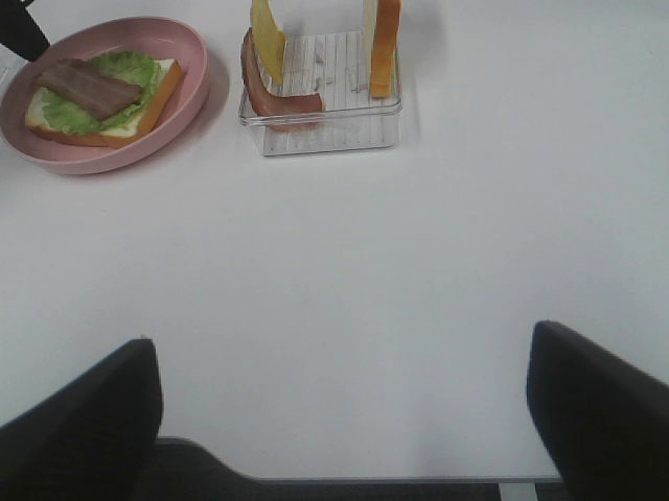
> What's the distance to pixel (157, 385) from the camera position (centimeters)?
Approx. 11.9 centimeters
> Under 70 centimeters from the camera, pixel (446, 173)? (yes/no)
Yes
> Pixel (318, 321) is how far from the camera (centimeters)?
Approx. 36.3 centimeters
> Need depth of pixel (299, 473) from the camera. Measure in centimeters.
Approx. 31.0 centimeters
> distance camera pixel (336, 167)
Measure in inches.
Approx. 17.4 inches
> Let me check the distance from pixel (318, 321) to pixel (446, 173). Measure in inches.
Approx. 6.4 inches
